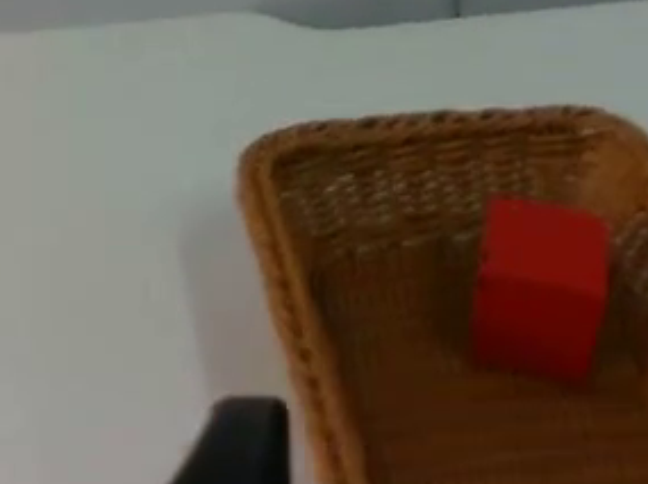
width across the red cube ... 5.0 cm
